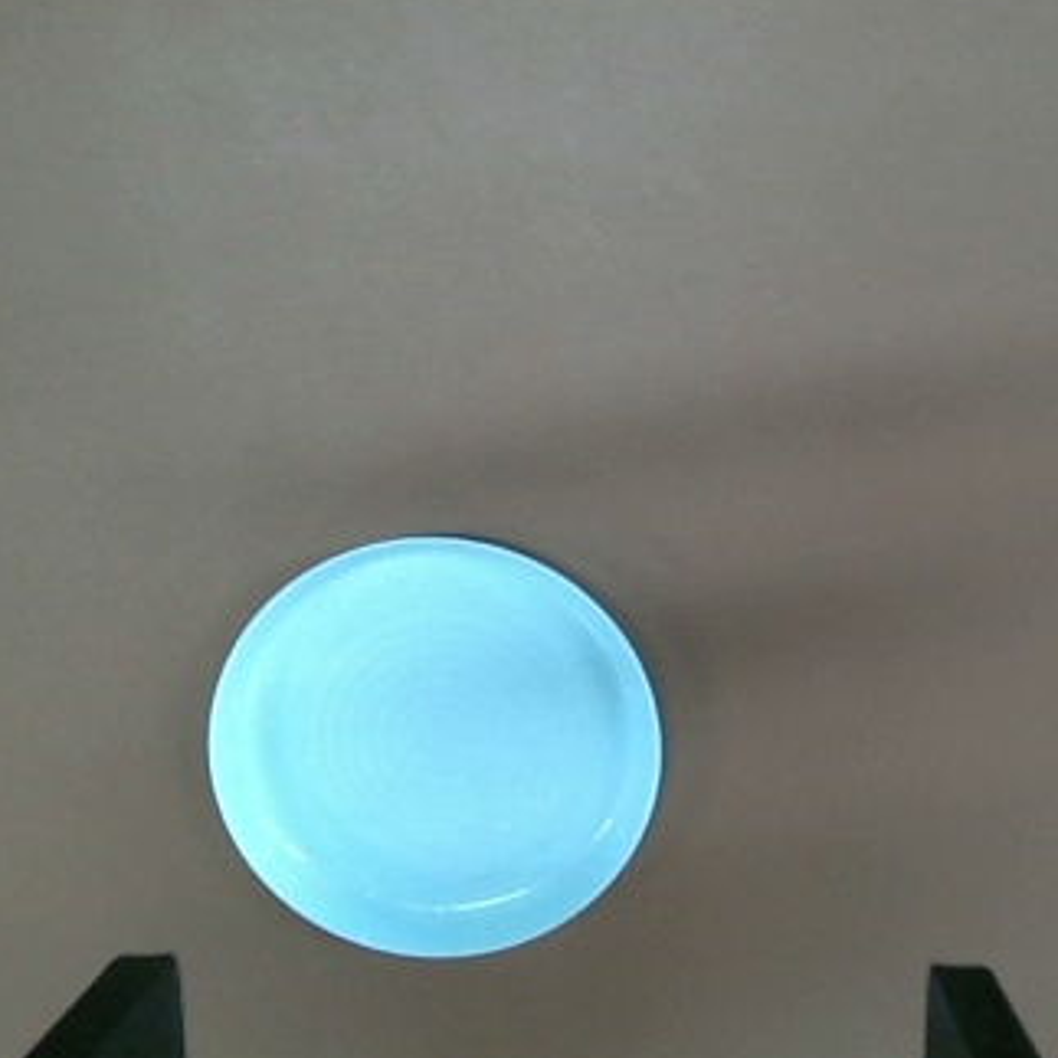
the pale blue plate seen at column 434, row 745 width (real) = 185 mm
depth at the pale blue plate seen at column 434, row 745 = 535 mm
